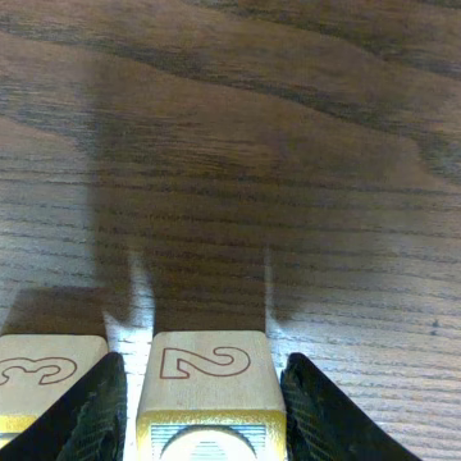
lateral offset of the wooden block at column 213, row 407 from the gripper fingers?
0.3 centimeters right

